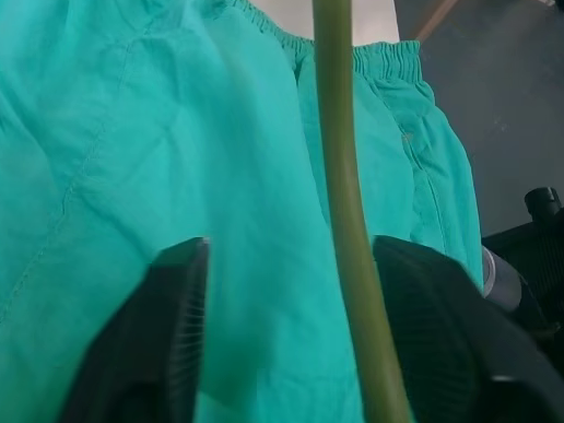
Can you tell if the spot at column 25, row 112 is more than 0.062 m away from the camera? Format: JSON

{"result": true}

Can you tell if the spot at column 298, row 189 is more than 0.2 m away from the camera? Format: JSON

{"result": false}

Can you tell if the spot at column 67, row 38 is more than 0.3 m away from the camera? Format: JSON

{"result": false}

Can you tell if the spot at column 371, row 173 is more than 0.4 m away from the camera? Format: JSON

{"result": false}

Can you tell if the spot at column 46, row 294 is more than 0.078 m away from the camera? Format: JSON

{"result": true}

